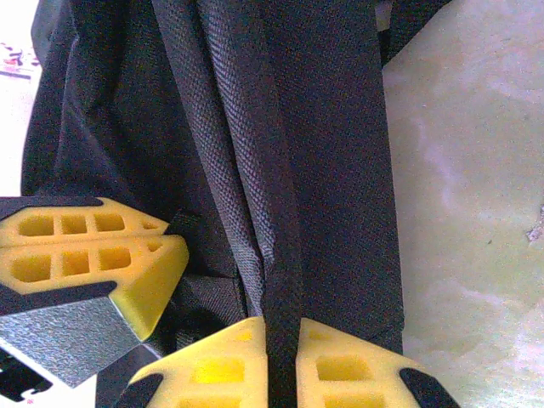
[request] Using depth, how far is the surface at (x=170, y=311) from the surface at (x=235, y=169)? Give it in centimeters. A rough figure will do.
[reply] 9 cm
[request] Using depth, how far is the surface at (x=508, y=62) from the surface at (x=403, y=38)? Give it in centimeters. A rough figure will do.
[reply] 4 cm
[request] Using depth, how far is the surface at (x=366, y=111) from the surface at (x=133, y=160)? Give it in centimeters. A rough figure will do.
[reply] 11 cm
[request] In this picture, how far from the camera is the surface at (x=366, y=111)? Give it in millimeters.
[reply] 126 mm
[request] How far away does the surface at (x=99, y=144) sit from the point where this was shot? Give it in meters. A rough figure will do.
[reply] 0.15 m
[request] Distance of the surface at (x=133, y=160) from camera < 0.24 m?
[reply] yes
